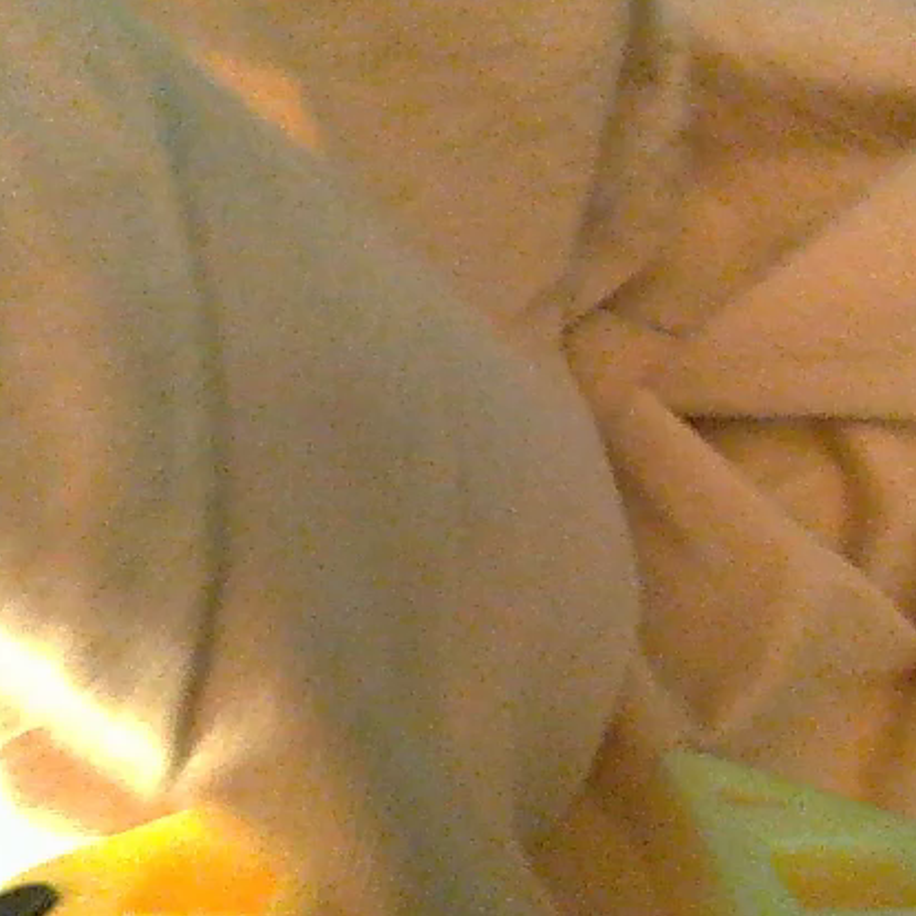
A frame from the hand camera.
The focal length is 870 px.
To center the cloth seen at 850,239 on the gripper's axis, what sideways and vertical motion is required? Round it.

6 cm right and 4 cm up

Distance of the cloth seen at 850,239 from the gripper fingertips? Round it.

approx 12 cm

